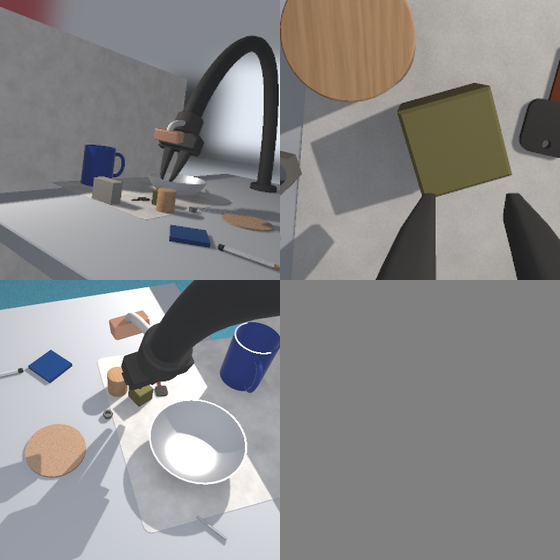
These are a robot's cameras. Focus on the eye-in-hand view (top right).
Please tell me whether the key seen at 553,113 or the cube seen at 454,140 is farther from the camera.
the key
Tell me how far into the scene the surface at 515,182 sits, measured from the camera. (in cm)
approx. 15 cm
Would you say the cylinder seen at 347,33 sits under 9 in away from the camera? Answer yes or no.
yes
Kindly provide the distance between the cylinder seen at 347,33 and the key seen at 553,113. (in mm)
approx. 95 mm
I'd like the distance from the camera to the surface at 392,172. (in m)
approx. 0.15 m
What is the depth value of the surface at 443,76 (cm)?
approx. 14 cm
